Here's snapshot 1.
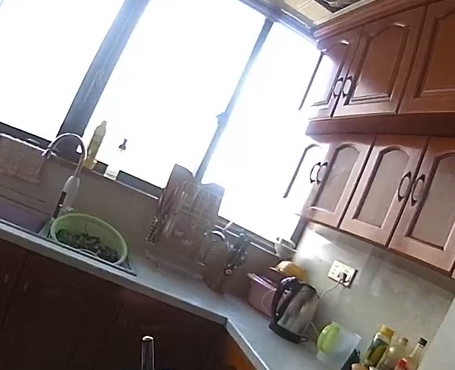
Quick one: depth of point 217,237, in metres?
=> 1.72
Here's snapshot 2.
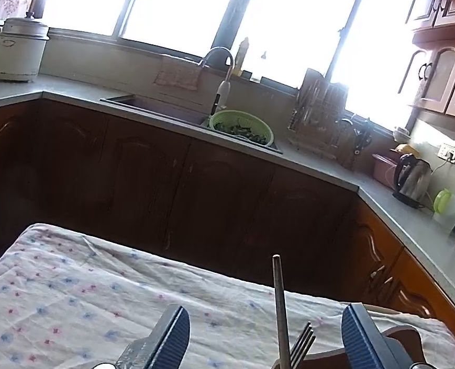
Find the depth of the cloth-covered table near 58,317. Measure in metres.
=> 0.30
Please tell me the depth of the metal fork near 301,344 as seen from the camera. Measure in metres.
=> 0.16
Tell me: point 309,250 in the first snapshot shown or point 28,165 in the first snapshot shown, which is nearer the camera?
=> point 28,165 in the first snapshot shown
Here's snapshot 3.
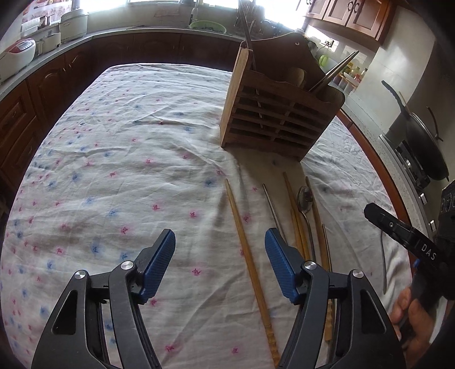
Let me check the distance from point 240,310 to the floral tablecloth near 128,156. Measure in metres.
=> 0.21
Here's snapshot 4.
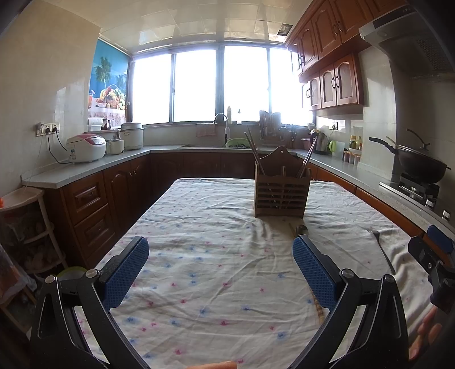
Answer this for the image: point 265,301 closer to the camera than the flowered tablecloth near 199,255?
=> Yes
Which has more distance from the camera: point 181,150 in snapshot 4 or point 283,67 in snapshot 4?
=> point 283,67 in snapshot 4
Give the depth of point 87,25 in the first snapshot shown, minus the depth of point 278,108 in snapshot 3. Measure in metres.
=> 1.70
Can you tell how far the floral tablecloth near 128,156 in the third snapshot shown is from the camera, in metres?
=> 0.20
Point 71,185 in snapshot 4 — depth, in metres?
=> 0.70
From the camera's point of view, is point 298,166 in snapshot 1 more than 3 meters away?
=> No
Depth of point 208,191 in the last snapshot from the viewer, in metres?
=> 0.65
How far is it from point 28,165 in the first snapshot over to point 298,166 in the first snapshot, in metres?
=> 1.29
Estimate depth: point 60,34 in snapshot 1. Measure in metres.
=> 1.85
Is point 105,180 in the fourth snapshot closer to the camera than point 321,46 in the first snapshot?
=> Yes
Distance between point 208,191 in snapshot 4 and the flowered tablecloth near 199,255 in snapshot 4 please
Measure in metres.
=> 0.36
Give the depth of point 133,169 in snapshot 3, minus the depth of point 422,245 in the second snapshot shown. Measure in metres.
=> -0.62
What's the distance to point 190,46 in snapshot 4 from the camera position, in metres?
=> 1.88
